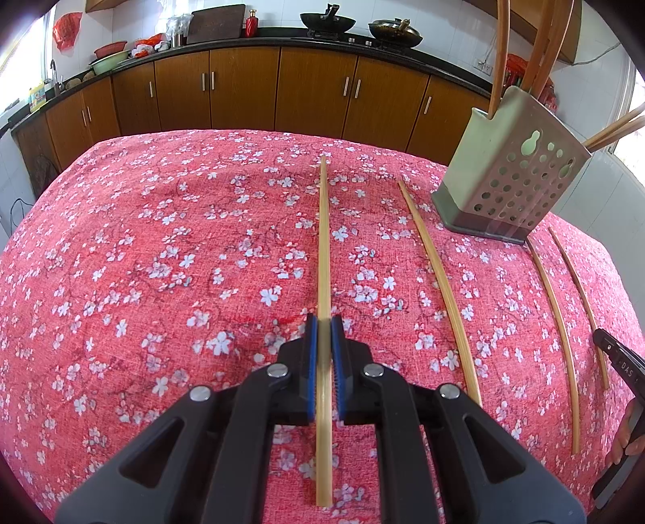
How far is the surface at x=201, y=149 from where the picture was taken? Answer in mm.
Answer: 228
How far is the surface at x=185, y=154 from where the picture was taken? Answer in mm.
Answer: 220
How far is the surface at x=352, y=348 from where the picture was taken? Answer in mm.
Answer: 90
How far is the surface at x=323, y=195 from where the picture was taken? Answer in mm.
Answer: 193
